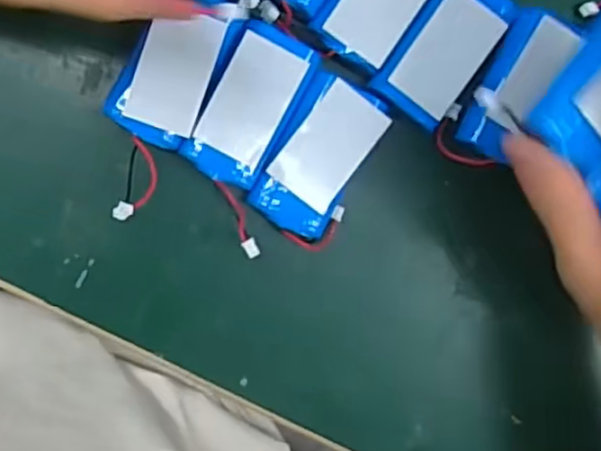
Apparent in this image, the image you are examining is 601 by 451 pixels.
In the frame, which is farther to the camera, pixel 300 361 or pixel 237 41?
pixel 300 361

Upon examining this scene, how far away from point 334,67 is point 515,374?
0.175 metres

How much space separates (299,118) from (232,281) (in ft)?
0.266

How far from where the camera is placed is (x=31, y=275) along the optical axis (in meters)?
0.295

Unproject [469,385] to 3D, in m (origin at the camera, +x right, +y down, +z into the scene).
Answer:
(0.079, 0.076, 0.353)

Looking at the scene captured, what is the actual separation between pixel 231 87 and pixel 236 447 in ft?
0.795

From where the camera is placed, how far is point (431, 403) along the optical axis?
35.0 cm

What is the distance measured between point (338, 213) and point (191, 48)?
0.100 metres

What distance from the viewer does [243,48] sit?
28.4 cm

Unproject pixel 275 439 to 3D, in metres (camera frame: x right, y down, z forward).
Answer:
(-0.018, 0.136, 0.451)

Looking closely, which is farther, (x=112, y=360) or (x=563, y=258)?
(x=112, y=360)

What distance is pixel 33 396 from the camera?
1.111 ft

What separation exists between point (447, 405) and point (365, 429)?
4.2 cm

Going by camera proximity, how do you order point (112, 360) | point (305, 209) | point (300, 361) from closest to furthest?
1. point (305, 209)
2. point (300, 361)
3. point (112, 360)

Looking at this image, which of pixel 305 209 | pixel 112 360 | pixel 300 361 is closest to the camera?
pixel 305 209

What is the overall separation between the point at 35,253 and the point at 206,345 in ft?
0.290

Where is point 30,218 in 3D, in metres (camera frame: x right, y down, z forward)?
(-0.121, -0.003, 0.293)

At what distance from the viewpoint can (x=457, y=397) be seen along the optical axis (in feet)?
1.156

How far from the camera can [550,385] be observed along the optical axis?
14.14 inches

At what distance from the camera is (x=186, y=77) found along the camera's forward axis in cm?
28.2

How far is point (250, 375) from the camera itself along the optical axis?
0.324 m

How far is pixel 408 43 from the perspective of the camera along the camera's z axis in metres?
0.301

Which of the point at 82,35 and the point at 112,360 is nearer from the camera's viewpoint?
the point at 82,35
